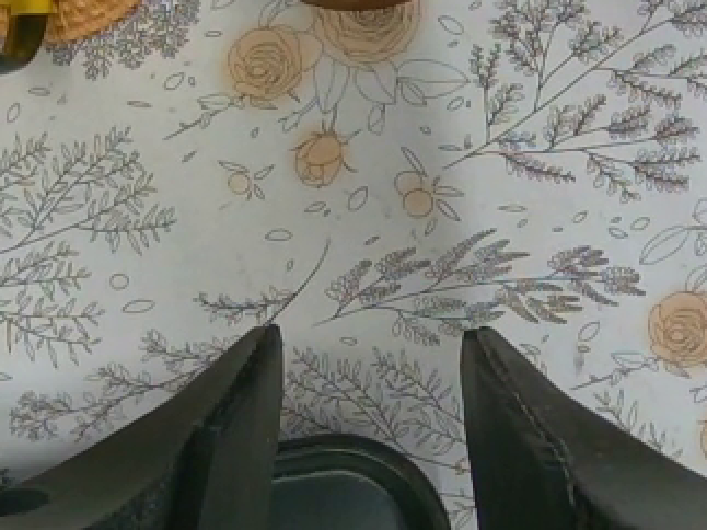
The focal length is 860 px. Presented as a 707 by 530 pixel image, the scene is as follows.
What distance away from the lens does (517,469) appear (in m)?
0.093

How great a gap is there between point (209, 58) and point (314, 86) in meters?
0.039

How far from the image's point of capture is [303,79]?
30.6cm

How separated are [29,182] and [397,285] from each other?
13.7cm

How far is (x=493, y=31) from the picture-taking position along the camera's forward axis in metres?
0.303

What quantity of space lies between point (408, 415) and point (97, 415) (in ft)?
0.359

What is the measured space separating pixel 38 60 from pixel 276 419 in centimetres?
21.8

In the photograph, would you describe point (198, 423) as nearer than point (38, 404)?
Yes

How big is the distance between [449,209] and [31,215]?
149mm

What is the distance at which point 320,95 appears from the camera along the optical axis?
306mm

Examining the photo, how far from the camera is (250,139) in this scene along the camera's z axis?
0.306m

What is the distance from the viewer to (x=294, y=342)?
0.303m

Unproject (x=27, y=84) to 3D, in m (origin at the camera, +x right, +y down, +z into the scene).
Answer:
(-0.118, -0.066, 0.311)

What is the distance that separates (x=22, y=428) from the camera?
0.307 meters

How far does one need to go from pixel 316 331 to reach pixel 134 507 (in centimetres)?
22.9

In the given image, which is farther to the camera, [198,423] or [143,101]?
[143,101]

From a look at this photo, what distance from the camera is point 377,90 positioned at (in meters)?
0.305

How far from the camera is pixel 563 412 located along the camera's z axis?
0.340 ft

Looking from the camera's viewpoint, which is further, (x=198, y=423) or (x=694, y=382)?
(x=694, y=382)

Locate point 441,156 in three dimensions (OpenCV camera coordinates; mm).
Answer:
(31, -39, 303)

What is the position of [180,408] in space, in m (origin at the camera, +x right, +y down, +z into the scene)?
(-0.021, 0.017, 0.105)
